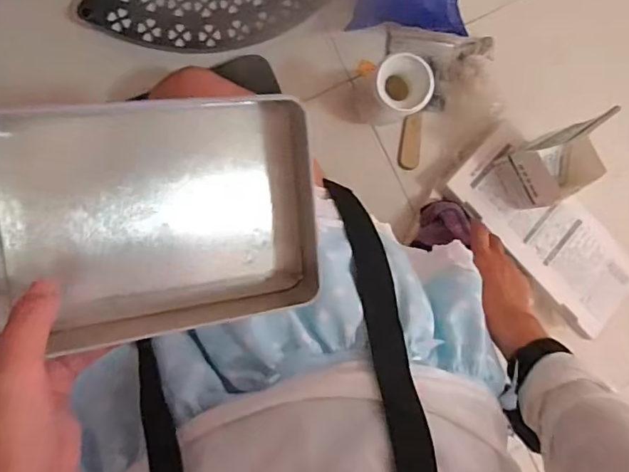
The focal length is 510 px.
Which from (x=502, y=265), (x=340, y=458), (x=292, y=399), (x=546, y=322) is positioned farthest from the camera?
(x=546, y=322)

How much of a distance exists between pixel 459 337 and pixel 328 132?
36.0 cm

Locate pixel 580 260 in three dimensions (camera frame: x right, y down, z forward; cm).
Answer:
(37.0, 3.3, 69.1)

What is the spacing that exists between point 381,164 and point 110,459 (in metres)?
0.476

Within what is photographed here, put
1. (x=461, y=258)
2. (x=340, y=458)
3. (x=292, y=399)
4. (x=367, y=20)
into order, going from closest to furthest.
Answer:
(x=340, y=458)
(x=292, y=399)
(x=461, y=258)
(x=367, y=20)

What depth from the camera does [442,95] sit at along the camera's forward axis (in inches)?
26.66

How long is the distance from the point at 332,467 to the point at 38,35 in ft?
2.010

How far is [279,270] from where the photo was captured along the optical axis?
1.166 ft

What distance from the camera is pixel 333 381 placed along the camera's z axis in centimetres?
38.3

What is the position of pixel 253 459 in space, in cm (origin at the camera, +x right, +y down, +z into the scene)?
(-3.9, 14.8, 35.3)

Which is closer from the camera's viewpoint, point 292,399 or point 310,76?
point 292,399

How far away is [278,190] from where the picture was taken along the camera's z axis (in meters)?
0.348

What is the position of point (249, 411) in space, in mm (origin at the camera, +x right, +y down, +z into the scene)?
(-46, 125, 381)

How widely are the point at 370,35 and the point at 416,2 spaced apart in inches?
2.81

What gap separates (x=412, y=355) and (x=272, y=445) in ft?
0.415

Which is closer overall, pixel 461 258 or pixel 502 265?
pixel 461 258

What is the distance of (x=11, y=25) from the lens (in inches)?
24.26

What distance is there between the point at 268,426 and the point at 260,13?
20.60 inches

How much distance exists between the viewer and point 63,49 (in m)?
0.672

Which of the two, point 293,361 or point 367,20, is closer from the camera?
point 293,361

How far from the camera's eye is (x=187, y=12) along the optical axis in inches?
25.98

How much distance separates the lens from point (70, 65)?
69.5 cm

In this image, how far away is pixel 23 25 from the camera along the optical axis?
2.046 feet
